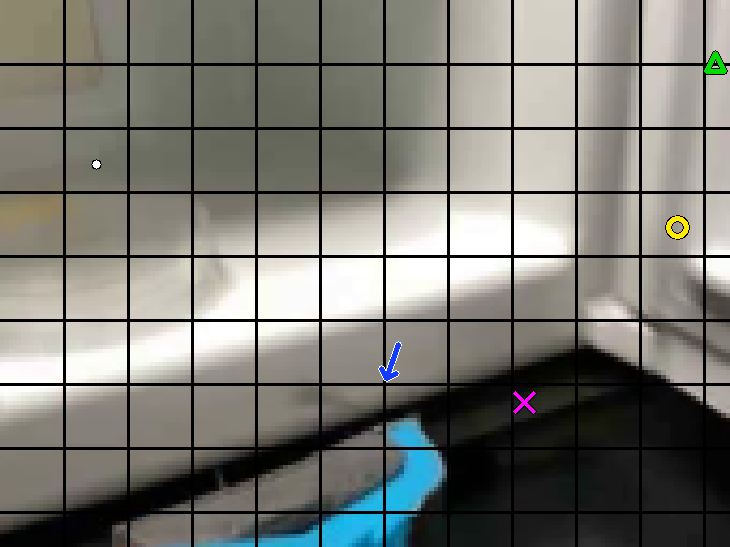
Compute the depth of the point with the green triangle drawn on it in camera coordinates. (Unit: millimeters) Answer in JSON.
{"answer_mm": 274}

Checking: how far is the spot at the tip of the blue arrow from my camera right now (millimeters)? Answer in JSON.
{"answer_mm": 303}

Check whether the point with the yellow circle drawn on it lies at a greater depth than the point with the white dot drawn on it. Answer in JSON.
{"answer": false}

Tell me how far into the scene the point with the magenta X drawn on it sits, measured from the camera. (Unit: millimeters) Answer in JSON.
{"answer_mm": 333}

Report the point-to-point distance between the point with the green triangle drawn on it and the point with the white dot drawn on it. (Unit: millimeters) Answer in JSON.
{"answer_mm": 351}

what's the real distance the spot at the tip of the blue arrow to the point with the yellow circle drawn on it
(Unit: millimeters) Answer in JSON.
{"answer_mm": 107}

